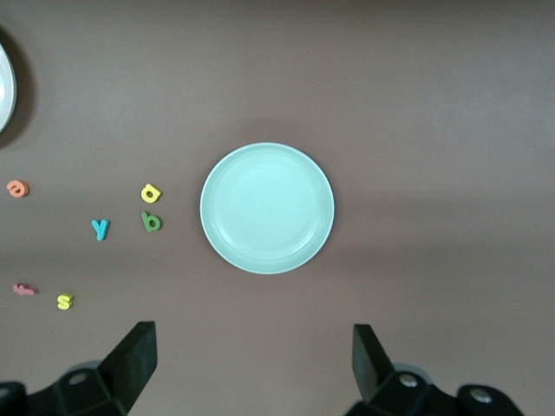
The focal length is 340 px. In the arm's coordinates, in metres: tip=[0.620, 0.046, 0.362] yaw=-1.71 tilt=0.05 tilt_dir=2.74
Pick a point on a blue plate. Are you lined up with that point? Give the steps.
Blue plate: pixel (266, 198)
Where the gripper would land: (273, 209)
Gap right in the image ≈ -0.011 m
Gap up in the image ≈ 0.018 m
Image right, in the arm's axes = (cos(yaw), sin(yaw)) = (cos(-1.71), sin(-1.71)) = (-0.139, -0.990)
Image up, in the arm's axes = (-sin(yaw), cos(yaw)) = (0.990, -0.139)
Move = gap right * image right + gap up * image up = -0.011 * (-0.139, -0.990) + 0.018 * (0.990, -0.139) = (0.019, 0.008) m
Goal = tip + move = (0.620, 0.046) + (0.019, 0.008) = (0.639, 0.054) m
Length of the move = sqrt(0.019^2 + 0.008^2) = 0.021 m
Lined up (within 0.02 m)? 0.021 >= 0.02, so no
